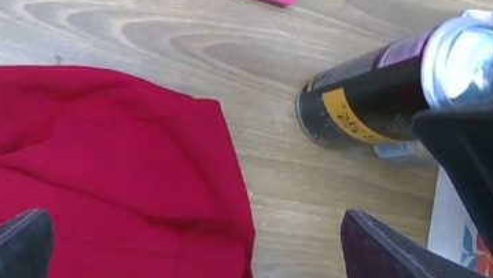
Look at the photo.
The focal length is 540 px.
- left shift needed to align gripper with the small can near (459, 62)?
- no
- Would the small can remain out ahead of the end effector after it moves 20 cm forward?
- no
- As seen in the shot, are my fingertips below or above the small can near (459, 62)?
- below
